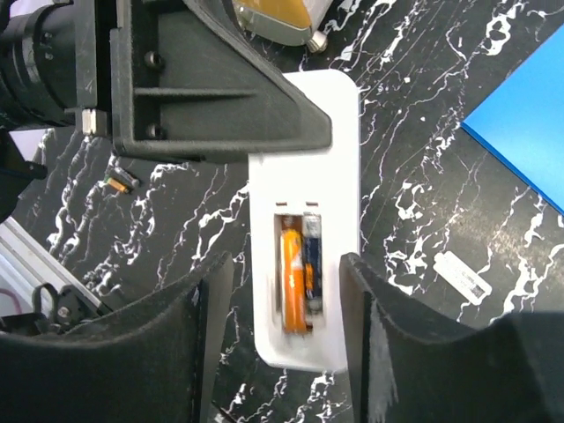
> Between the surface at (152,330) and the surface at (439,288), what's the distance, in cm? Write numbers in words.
Thirty-six centimetres
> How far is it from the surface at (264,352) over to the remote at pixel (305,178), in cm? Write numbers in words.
Eight centimetres
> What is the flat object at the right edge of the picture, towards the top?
A bright blue, flat-surfaced item
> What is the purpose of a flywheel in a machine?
A flywheel stores rotational energy and helps to keep the speed of the machine steady.
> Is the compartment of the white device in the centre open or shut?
Open
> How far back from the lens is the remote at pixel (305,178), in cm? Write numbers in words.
Sixteen centimetres
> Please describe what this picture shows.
Black robotic grippers are positioned around a white device with an exposed battery compartment, above a dark surface with white marbled veins.
